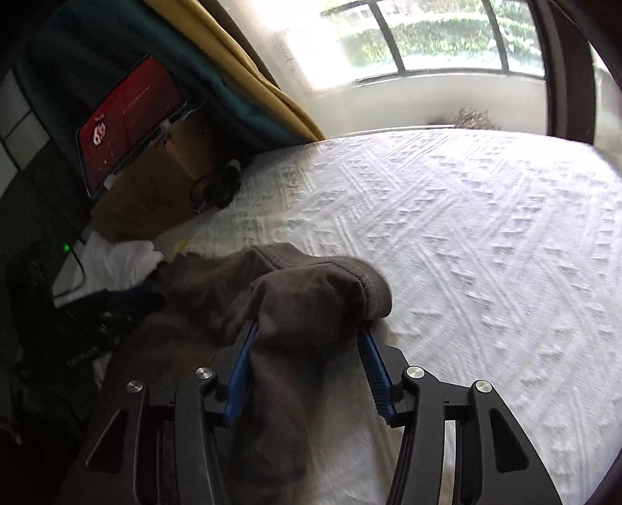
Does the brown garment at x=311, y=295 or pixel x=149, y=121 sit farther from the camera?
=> pixel x=149, y=121
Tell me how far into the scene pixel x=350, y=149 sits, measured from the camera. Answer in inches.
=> 10.7
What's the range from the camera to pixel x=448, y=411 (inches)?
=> 2.4
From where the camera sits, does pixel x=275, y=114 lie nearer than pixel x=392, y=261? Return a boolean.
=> false
